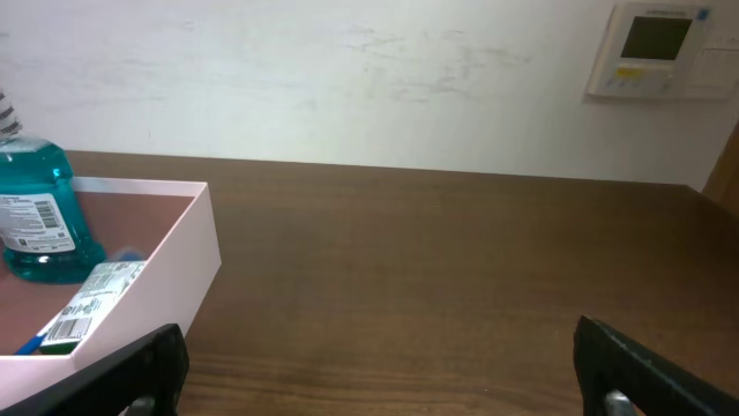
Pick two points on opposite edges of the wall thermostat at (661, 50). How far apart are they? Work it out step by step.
Actual size ≈ 14.0 cm
Edge pixels: (600, 48), (699, 52)
Size in pixels = √((699 − 600)² + (52 − 48)²) = 99 px
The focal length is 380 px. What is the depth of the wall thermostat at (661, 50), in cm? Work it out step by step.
Depth = focal length × actual size / size in pixels = 380 × 14.0 / 99 = 53.7 cm
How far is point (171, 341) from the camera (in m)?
0.09
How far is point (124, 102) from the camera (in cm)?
58.7
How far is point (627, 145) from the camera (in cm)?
61.2
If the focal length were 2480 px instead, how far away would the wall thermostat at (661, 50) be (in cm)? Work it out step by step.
Depth = focal length × actual size / size in pixels = 2480 × 14.0 / 99 = 350.7 cm
